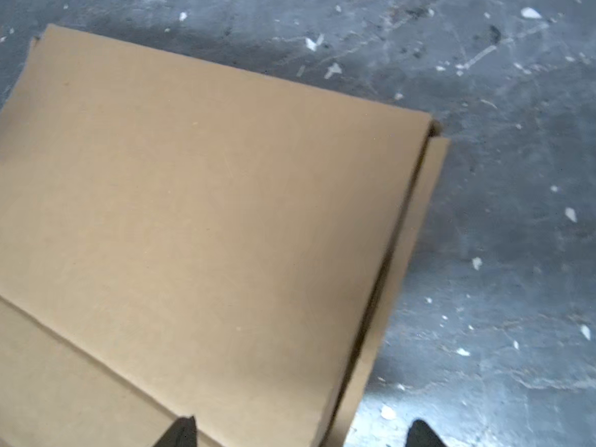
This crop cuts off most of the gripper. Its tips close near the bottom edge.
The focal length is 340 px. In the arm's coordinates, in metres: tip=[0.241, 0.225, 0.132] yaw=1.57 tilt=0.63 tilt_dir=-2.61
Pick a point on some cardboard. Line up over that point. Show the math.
Cardboard: at (160, 265)
Going straight down, the gripper lands at: (338, 378)
Gap right in the image: about -0.092 m
Gap up in the image: about 0.043 m
Image right, in the arm's axes = (cos(yaw), sin(yaw)) = (cos(1.57), sin(1.57)) = (0.001, 1.000)
Image up, in the arm's axes = (-sin(yaw), cos(yaw)) = (-1.000, 0.001)
Move = gap right * image right + gap up * image up = -0.092 * (0.001, 1.000) + 0.043 * (-1.000, 0.001) = (-0.043, -0.092) m
Target = tip + move = (0.241, 0.225) + (-0.043, -0.092) = (0.198, 0.133) m
Length of the move = sqrt((-0.043)^2 + (-0.092)^2) = 0.102 m
Lined up to begin with (within 0.02 m)? 0.102 >= 0.02, so no
